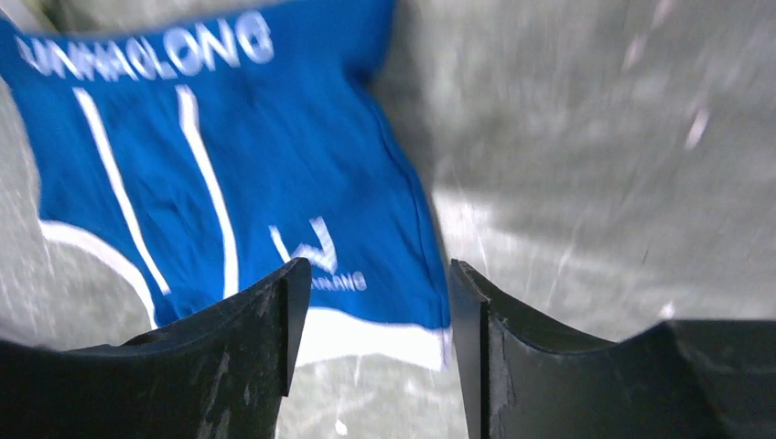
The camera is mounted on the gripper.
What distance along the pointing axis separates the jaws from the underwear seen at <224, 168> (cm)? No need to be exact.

About 7 cm.

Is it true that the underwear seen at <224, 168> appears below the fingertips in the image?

No.

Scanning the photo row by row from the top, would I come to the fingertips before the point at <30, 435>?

Yes.

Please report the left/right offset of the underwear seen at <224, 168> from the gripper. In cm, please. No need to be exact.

Left by 9 cm.

